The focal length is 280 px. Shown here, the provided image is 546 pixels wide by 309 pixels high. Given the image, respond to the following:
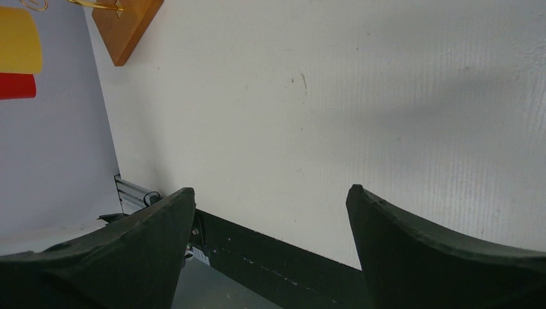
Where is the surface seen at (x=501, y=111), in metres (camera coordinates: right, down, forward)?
(0.184, -0.037, 0.222)

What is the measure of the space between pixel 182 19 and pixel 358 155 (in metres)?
0.351

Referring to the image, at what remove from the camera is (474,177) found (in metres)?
0.244

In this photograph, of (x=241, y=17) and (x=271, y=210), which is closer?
(x=241, y=17)

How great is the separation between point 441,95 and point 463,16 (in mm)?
63

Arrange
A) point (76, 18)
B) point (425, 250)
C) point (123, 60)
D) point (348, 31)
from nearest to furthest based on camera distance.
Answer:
1. point (425, 250)
2. point (348, 31)
3. point (123, 60)
4. point (76, 18)

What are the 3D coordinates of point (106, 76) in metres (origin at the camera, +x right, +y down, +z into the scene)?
(-0.408, -0.198, 0.674)

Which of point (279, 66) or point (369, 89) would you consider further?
point (279, 66)

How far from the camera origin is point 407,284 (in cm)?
8.4

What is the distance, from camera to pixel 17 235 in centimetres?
65.3

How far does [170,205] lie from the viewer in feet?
0.375

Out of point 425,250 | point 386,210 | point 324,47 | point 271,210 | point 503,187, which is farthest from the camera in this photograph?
point 271,210

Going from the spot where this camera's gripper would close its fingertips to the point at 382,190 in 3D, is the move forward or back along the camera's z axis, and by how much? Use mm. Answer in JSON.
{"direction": "forward", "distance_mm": 153}

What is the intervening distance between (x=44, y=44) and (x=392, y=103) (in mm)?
770

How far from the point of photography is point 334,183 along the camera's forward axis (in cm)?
33.9

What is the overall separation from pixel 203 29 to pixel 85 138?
0.520m

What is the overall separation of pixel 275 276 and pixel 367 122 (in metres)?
0.297

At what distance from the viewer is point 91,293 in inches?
2.55

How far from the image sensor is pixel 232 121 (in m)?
0.427

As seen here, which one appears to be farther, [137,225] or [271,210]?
[271,210]

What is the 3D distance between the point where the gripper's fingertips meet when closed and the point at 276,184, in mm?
251

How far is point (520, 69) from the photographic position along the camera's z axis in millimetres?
209

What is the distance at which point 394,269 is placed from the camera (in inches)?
3.65

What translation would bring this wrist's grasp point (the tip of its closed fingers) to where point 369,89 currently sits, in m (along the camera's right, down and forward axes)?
(0.099, -0.087, 0.135)

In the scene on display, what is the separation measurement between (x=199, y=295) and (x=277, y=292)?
0.279m

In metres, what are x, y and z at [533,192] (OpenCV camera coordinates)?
(0.209, 0.028, 0.222)

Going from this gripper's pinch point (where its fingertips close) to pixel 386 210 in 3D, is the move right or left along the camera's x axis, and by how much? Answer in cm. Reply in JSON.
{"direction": "right", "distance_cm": 4.3}
